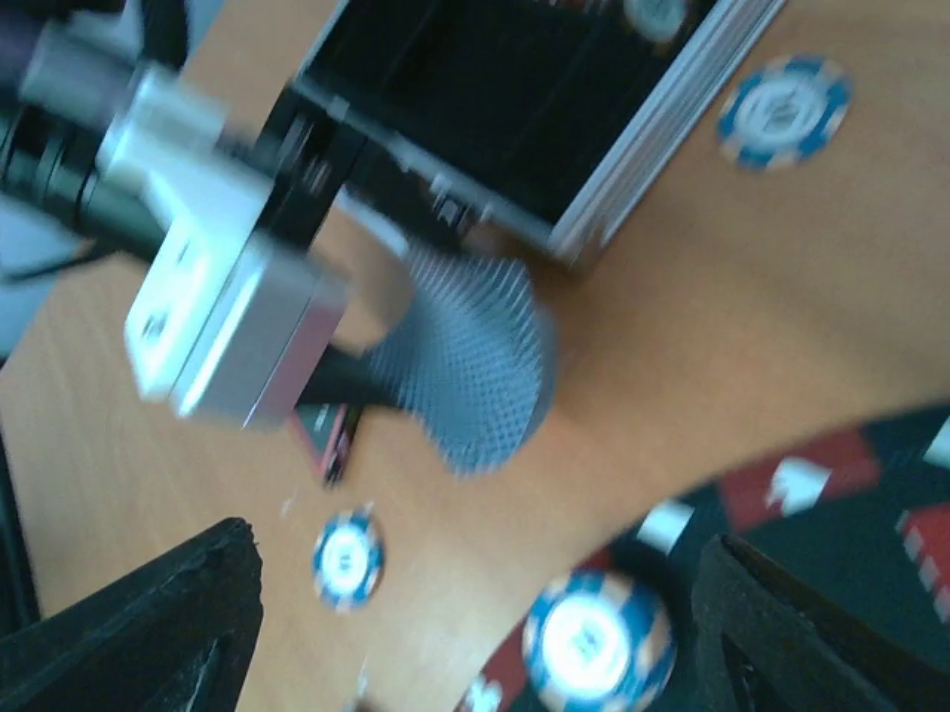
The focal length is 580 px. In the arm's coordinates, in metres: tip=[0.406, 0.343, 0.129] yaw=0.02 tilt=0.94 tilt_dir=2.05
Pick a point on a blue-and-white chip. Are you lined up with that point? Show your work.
Blue-and-white chip: pixel (780, 117)
Spot straight below the gripper: (669, 549)
Offset right in the picture ≈ 0.055 m
Offset up in the picture ≈ 0.142 m
Picture right, in the arm's axes = (cos(yaw), sin(yaw)) = (cos(0.02), sin(0.02)) = (1.000, 0.020)
Picture up, in the arm's axes = (-sin(yaw), cos(yaw)) = (-0.020, 1.000)
Move = offset right × picture right + offset up × picture up = 0.055 × (1.000, 0.020) + 0.142 × (-0.020, 1.000) = (0.052, 0.143) m
Goal = tip + move = (0.406, 0.343) + (0.052, 0.143) = (0.458, 0.486) m
Distance to move = √(0.052² + 0.143²) = 0.152 m
Lined up (within 0.02 m)? 0.152 ≥ 0.02, so no
